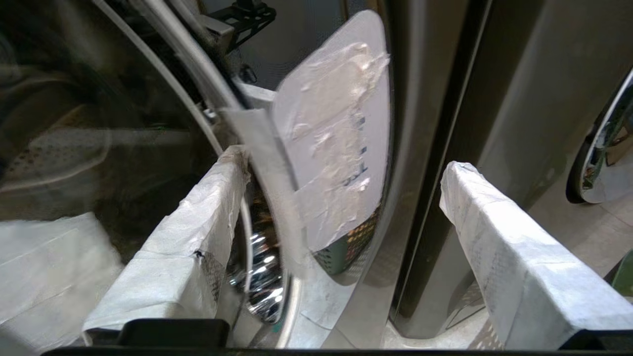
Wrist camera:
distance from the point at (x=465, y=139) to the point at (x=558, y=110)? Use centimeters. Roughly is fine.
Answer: 8 centimetres
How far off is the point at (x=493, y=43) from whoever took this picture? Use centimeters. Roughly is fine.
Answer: 18 centimetres
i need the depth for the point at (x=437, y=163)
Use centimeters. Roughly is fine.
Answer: 25 centimetres
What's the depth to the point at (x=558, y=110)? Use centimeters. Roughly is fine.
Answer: 24 centimetres
